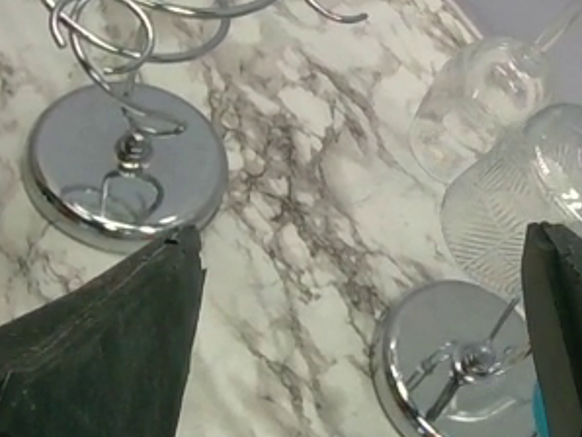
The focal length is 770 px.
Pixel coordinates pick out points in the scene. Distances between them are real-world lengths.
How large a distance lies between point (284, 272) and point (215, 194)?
0.08 metres

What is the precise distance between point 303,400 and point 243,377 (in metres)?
0.04

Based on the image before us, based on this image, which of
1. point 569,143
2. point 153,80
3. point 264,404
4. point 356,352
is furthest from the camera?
point 153,80

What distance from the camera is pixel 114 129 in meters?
0.59

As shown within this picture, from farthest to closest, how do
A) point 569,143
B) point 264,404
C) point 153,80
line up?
point 153,80 > point 264,404 > point 569,143

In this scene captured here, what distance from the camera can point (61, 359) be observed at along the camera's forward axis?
94mm

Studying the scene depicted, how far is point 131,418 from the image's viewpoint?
116 millimetres

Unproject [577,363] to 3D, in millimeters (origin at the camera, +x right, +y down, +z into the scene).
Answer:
(43, 22, 113)

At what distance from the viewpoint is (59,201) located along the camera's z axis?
0.55m

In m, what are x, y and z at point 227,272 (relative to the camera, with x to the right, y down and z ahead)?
(-0.045, 0.038, 0.584)

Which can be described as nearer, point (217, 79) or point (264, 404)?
point (264, 404)

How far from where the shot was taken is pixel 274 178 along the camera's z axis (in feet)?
2.10

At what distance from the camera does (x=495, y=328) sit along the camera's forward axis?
56.7 centimetres

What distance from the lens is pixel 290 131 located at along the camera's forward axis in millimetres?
673

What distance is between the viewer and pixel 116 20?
2.226 ft

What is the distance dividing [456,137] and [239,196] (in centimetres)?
23.7

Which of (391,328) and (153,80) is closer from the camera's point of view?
(391,328)

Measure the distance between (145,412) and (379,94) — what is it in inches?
25.07

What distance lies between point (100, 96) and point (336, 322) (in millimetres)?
249

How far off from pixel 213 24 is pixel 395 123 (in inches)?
7.59

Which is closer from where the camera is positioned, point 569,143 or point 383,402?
point 569,143

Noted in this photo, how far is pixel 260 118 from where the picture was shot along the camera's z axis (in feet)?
2.20

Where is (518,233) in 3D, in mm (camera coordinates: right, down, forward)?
(96, 6, 316)
